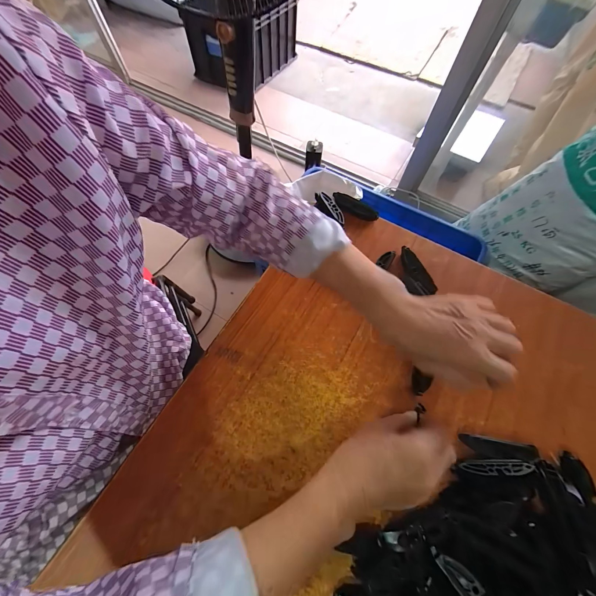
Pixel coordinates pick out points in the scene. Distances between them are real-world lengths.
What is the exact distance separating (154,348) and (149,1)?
2413 millimetres

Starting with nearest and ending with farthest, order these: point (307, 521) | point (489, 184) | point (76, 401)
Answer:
point (307, 521) → point (76, 401) → point (489, 184)

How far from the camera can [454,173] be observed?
1.20m

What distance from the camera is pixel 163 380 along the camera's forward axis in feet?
1.31

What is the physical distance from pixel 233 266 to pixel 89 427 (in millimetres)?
825

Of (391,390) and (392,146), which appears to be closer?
(391,390)

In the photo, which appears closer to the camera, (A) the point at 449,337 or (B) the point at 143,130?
(B) the point at 143,130

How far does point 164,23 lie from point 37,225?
8.135 ft

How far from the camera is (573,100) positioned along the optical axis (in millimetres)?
867

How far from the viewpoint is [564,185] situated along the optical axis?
65.8 cm

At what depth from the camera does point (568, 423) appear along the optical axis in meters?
0.33

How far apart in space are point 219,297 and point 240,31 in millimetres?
743

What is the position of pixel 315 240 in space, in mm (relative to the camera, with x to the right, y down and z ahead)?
(18, -59, 274)

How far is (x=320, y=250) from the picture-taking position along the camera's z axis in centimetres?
27.2

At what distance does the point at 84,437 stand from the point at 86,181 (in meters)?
0.23

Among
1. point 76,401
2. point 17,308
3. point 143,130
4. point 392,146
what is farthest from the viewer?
point 392,146

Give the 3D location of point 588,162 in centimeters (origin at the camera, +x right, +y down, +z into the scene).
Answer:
(67.1, -31.3, 61.8)

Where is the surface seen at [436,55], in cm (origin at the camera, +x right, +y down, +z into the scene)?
(82.5, -144.1, 159.0)

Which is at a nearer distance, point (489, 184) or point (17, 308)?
point (17, 308)

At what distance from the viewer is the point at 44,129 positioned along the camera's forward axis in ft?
0.46

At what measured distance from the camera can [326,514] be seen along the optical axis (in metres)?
0.21

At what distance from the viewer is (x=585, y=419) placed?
32.9 cm

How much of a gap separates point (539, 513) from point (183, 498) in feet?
1.22
